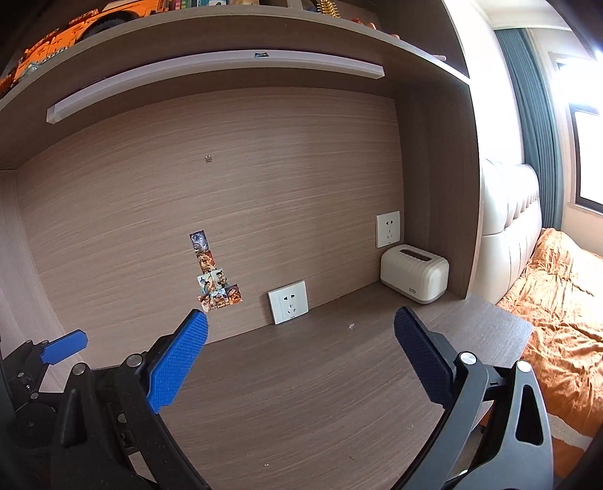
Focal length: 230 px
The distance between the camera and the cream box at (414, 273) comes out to 48.3 centimeters.
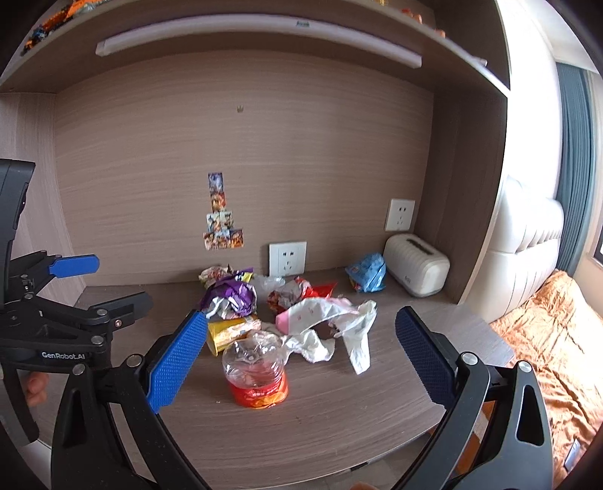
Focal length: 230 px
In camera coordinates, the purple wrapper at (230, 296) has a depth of 34.4 centimeters.
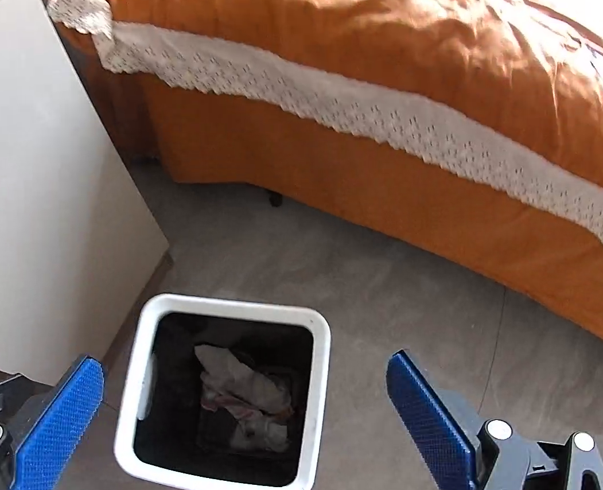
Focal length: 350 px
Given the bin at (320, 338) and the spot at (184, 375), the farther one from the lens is the spot at (184, 375).
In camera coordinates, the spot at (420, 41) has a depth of 31.7 centimeters.
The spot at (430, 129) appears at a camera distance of 39.0 centimeters.
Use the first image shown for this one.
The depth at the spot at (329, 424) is 26.1 centimeters.
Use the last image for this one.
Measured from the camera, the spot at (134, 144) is 64.1 centimeters away.
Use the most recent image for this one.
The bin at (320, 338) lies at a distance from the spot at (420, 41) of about 33.3 centimeters.
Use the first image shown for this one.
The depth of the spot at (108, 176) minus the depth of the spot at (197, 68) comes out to 9.7 centimeters.
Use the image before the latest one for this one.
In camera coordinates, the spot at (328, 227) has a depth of 53.6 centimeters.
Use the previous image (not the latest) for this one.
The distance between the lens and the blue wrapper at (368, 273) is 48.1 centimeters.
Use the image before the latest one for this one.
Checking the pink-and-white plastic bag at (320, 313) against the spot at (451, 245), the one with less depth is the pink-and-white plastic bag at (320, 313).
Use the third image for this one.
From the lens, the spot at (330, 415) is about 58.6 centimeters away.
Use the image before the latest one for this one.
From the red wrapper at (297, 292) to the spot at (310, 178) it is 23.7 centimeters.
